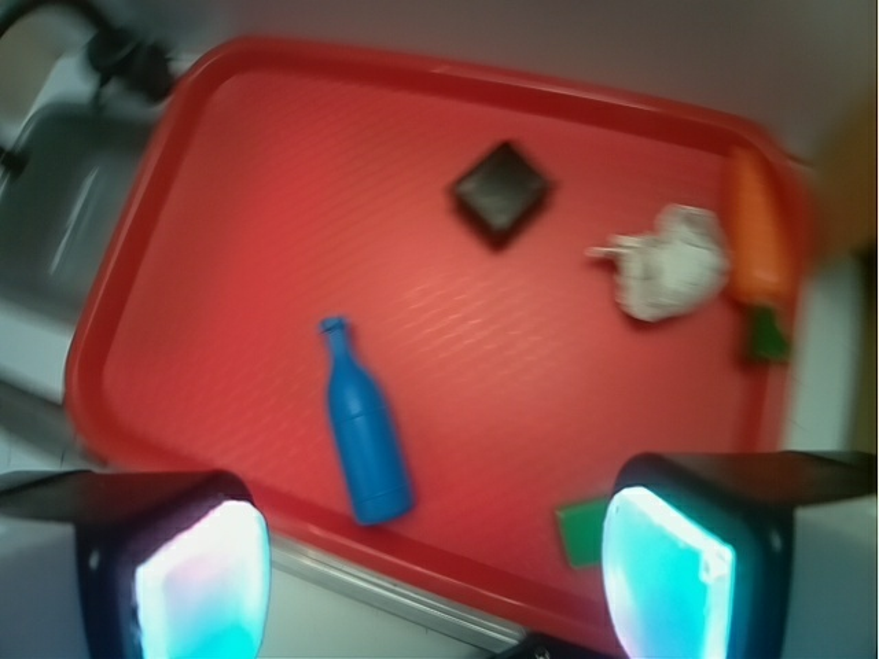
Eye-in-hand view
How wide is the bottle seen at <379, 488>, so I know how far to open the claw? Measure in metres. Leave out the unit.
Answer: 0.031
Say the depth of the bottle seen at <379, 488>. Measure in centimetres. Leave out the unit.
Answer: 23.3
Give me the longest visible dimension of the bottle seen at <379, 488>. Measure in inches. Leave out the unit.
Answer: 4.4
